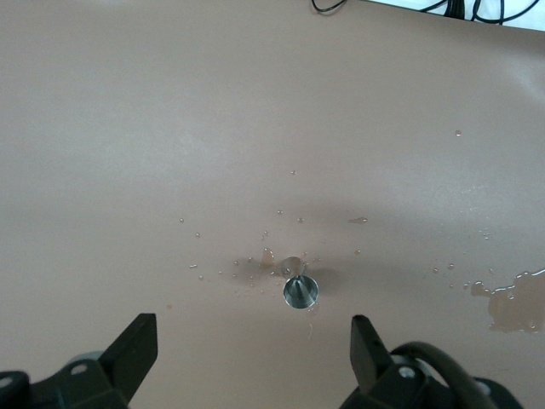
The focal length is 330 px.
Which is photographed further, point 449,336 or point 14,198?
point 449,336

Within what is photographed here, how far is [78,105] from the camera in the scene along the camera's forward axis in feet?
1.72

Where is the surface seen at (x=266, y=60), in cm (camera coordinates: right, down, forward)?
(-1.4, -23.6, 52.7)

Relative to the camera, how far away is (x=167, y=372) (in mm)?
570

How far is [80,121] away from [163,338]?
1.266 ft

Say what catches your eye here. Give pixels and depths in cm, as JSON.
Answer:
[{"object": "jigger", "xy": [300, 292], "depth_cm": 45.4}]

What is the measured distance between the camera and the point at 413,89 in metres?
0.54

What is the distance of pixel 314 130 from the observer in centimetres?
54.0

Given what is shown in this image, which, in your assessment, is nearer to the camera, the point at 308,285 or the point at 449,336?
the point at 308,285

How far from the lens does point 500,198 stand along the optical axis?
0.56 m

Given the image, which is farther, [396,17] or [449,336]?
[449,336]

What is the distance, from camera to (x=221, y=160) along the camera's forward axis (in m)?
0.54

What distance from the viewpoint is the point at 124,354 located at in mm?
119

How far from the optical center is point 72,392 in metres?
0.09

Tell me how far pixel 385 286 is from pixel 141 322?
0.50 meters

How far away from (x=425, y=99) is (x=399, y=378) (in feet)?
1.76

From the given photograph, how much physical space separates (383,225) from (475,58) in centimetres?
31.1

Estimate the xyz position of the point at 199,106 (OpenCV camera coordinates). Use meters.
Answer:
(-0.121, -0.164, 0.530)
